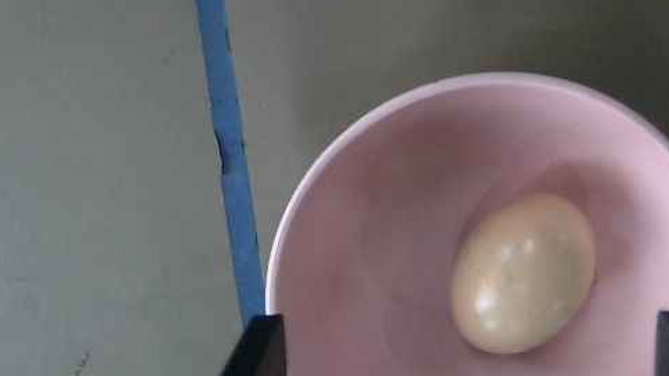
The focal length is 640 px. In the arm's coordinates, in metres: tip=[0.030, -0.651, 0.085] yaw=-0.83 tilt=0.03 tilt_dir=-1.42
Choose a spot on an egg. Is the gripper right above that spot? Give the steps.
Egg: at (521, 278)
Spot straight below the gripper: (446, 236)
Offset right in the image ≈ 0.022 m
Offset up in the image ≈ -0.005 m
Image right, in the arm's axes = (cos(yaw), sin(yaw)) = (cos(-0.83), sin(-0.83)) = (0.675, -0.738)
Image up, in the arm's axes = (-sin(yaw), cos(yaw)) = (0.738, 0.675)
Move = offset right · image right + offset up · image up = 0.022 · (0.675, -0.738) + (-0.005) · (0.738, 0.675) = (0.011, -0.020) m
New position = tip + move = (0.030, -0.651) + (0.011, -0.020) = (0.041, -0.671) m
Distance to move = √(0.011² + (-0.020)²) = 0.023 m
Lined up (within 0.02 m)? 0.023 ≥ 0.02, so no
